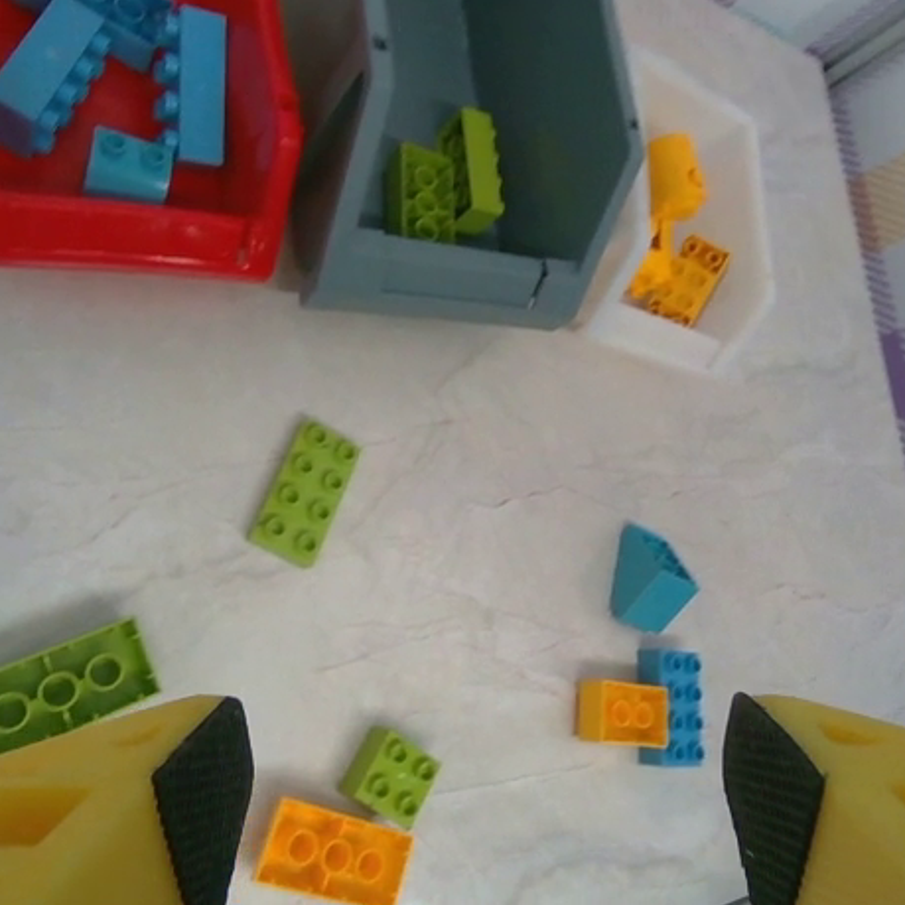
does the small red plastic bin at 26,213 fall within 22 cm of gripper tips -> No.
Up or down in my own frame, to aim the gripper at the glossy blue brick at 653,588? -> Down.
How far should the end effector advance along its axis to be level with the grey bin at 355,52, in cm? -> ~28.0 cm.
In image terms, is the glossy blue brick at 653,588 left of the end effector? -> No.
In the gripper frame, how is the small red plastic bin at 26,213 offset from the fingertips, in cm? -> 16.8 cm to the left / 2.5 cm up / 22.5 cm forward.
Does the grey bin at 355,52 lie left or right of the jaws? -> Left.
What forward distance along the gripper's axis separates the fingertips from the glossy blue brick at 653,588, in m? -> ~0.289 m.
